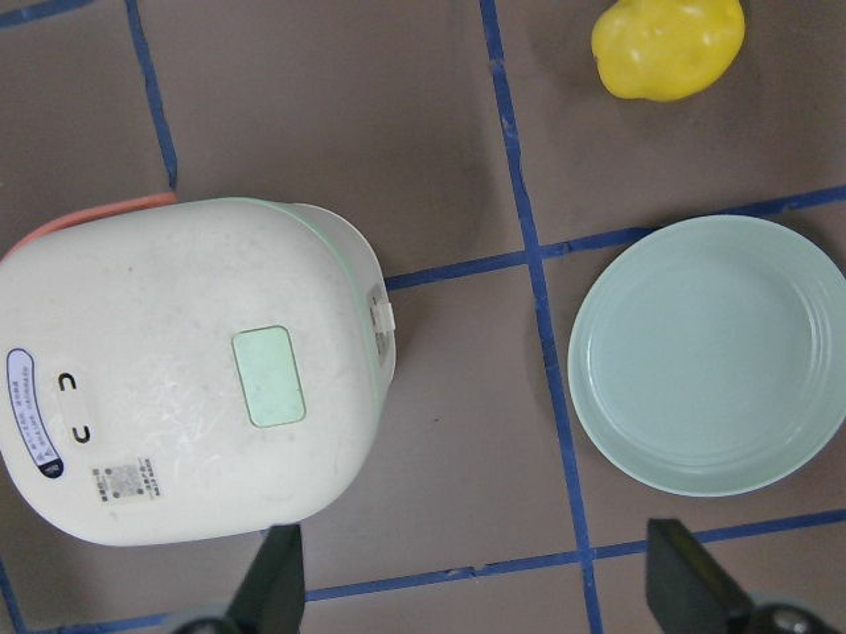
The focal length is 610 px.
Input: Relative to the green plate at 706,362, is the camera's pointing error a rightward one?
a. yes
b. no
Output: b
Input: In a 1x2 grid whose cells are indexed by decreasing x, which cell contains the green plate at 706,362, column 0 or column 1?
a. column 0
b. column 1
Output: a
